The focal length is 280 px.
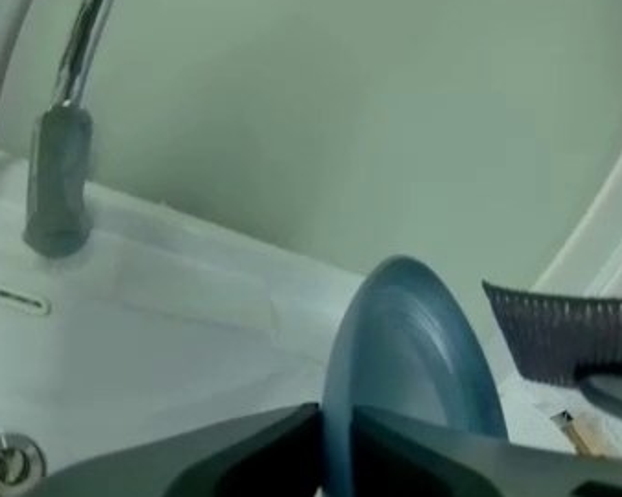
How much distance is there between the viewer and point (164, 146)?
0.378m

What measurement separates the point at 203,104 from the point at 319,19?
208 millimetres

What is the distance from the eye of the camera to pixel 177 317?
249 mm

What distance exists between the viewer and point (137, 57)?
0.310m

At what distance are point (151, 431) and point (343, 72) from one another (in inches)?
20.93

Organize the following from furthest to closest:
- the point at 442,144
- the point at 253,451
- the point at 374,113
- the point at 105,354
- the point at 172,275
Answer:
the point at 442,144
the point at 374,113
the point at 172,275
the point at 105,354
the point at 253,451

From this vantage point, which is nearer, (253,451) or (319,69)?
(253,451)

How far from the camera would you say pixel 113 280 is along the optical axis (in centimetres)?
22.8

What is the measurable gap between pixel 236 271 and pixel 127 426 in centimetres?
20.7

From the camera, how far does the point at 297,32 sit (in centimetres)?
34.9

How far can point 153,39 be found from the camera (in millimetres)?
305

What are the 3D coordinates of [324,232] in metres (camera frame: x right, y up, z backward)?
(0.026, 0.030, -0.526)

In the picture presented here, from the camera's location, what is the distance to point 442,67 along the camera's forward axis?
0.420m

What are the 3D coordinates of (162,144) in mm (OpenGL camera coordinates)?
(-218, 155, -376)

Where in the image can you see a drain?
[10,464]

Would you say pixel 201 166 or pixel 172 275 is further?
pixel 201 166

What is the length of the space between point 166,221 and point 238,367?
0.173 m

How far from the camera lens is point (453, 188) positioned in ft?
1.828
